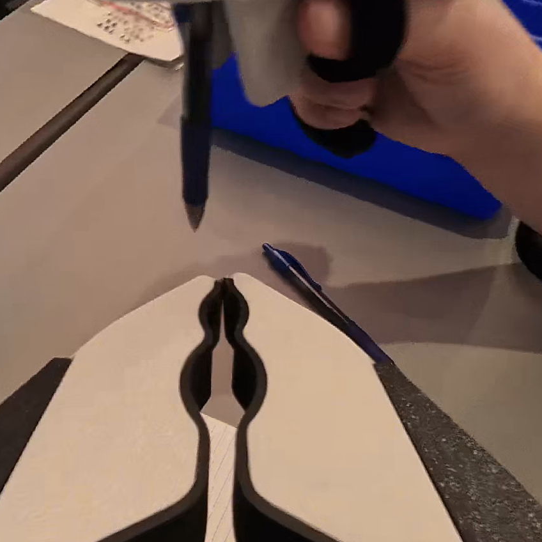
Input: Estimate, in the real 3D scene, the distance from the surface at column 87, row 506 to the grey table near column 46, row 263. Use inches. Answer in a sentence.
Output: The real-world distance between the surface at column 87, row 506 and the grey table near column 46, row 263 is approximately 13 inches.
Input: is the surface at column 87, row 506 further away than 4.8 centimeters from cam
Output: Yes.
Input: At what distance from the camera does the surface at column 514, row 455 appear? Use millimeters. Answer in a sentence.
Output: The range from the camera to the surface at column 514, row 455 is 309 millimeters.
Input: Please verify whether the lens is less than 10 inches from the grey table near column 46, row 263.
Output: No.
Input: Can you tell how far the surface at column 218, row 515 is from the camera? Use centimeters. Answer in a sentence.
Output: Along the camera's viewing axis, the surface at column 218, row 515 is 27 centimeters out.
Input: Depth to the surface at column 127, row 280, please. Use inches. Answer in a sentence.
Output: The surface at column 127, row 280 lies at roughly 14 inches from the camera.
